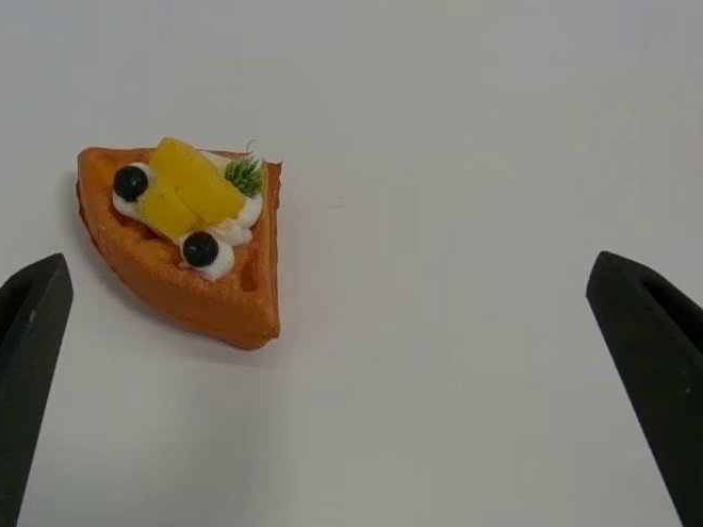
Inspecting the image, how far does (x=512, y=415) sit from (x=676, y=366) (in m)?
0.177

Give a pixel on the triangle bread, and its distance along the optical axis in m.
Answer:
(186, 233), 0.246 m

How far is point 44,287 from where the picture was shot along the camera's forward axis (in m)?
0.105

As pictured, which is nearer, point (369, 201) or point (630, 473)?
point (630, 473)

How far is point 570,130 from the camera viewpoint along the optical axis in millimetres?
363

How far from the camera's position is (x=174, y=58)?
1.177 feet

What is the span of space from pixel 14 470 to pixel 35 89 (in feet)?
0.971

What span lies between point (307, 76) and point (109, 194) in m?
0.142

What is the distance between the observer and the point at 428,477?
0.252 metres

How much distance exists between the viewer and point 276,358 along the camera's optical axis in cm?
27.1

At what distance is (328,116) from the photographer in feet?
1.142

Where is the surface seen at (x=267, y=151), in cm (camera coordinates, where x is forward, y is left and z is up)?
(33.0, 4.1, 5.3)

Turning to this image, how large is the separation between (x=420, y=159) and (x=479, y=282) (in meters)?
0.072

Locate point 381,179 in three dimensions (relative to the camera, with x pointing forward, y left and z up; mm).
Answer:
(330, -13, 39)

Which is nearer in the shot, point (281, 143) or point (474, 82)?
point (281, 143)

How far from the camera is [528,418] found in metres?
0.270

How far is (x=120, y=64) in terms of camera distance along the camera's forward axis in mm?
351
